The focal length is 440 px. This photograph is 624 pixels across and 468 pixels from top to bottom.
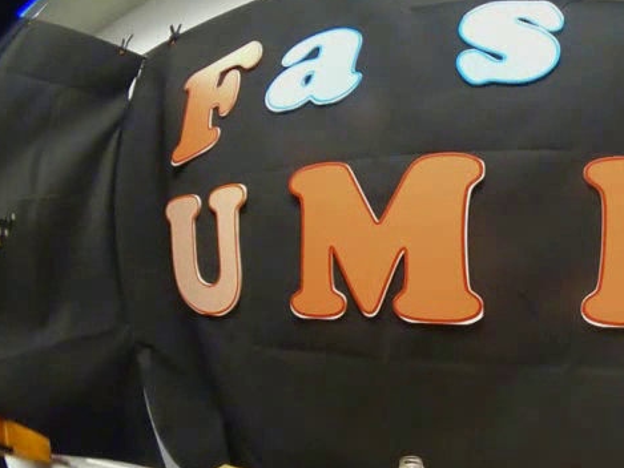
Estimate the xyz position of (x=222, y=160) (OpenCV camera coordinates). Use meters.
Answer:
(-0.220, -0.192, 0.961)

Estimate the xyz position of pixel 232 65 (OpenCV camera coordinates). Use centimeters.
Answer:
(-25.2, -46.8, 98.6)

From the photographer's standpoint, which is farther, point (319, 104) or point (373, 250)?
point (319, 104)

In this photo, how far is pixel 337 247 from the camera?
0.77 meters

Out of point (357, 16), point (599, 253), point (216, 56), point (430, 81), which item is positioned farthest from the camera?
point (216, 56)

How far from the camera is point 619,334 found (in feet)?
1.64

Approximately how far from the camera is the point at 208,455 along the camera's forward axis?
98.1 centimetres

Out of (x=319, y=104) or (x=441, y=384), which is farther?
(x=319, y=104)

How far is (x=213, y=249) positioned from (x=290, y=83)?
0.42 m

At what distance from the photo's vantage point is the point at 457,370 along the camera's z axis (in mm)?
639

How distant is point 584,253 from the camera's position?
546 millimetres

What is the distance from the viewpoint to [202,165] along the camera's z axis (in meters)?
1.00

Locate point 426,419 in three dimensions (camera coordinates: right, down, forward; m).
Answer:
(0.182, 0.368, 0.662)

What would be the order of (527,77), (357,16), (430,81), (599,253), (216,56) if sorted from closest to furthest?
(599,253), (527,77), (430,81), (357,16), (216,56)

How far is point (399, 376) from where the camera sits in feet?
2.28

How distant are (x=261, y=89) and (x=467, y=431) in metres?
0.90

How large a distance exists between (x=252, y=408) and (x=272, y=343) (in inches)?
7.63

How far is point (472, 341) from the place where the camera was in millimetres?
628

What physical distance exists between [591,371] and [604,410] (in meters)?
0.08

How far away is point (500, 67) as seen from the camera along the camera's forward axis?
65.4 centimetres

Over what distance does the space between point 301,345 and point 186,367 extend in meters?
0.38

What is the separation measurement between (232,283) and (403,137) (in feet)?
1.58
